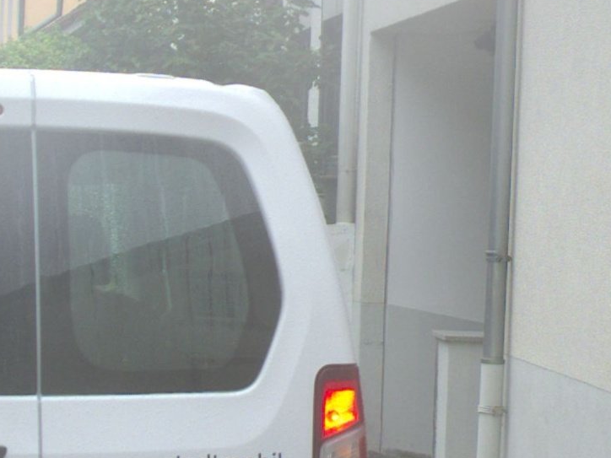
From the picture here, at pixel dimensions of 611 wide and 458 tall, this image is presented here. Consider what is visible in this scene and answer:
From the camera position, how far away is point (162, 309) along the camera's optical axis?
5.91 metres

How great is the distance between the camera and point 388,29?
1971 centimetres

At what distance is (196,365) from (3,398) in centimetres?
40

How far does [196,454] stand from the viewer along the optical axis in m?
5.80

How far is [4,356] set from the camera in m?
5.75

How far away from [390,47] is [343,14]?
306 centimetres

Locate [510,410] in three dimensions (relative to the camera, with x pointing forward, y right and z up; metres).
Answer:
(13.89, 0.99, -0.86)

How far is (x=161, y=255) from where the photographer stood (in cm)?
590

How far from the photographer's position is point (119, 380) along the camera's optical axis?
5918 millimetres

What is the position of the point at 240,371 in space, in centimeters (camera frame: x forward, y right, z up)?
(585, -13, -29)

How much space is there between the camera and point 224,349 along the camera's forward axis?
19.2 ft

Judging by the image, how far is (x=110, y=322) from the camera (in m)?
5.81

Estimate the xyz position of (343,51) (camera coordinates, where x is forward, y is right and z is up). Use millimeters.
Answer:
(22539, 291, 1373)

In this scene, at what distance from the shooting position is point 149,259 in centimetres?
587
